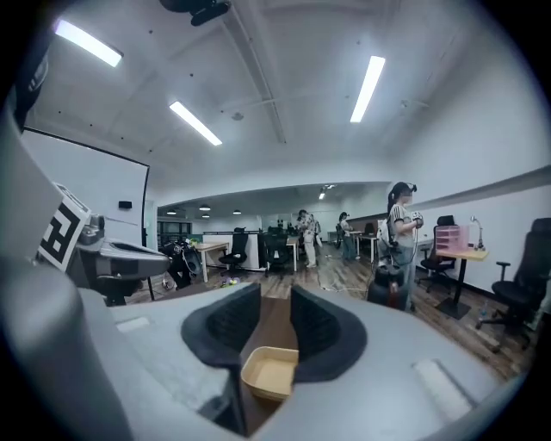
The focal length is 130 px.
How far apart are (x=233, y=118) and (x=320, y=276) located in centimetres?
337.7

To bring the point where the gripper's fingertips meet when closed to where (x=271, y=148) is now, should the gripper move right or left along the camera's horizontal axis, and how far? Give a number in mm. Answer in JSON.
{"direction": "left", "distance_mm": 156}

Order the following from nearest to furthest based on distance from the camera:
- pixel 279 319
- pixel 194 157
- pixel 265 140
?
pixel 279 319, pixel 265 140, pixel 194 157

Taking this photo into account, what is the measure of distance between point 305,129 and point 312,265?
11.360 feet

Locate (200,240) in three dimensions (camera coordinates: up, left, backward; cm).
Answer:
(-56.2, 230.1, -350.3)

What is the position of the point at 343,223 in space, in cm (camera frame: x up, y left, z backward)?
(-5.2, -202.1, -377.0)

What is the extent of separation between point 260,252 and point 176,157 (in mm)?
4136

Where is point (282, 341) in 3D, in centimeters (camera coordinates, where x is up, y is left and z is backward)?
(-37.9, -1.6, -32.5)

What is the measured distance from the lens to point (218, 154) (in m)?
3.51

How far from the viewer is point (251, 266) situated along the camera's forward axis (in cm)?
320.8

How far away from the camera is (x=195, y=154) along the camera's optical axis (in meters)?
3.46

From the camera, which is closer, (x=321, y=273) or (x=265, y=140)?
(x=321, y=273)

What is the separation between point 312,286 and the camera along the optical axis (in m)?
2.23

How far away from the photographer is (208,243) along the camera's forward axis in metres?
3.09

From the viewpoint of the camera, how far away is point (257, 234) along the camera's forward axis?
3204 mm

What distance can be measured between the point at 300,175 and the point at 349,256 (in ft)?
9.90

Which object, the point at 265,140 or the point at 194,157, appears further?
the point at 194,157

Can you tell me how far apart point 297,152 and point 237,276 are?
11.192 feet

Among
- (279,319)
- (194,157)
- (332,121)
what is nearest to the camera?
(279,319)

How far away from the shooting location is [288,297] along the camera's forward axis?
1.90 meters

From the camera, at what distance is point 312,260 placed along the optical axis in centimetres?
334.9

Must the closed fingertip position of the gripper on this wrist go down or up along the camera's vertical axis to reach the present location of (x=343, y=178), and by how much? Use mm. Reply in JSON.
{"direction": "up", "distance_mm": 1079}

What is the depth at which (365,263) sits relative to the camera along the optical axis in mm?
3096

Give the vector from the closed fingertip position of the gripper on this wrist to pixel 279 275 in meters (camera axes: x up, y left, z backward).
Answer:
(-1.204, -0.046, -2.822)

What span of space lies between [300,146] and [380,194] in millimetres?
2846

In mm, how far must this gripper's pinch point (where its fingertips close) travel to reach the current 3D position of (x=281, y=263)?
2739

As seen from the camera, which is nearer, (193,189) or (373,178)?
(373,178)
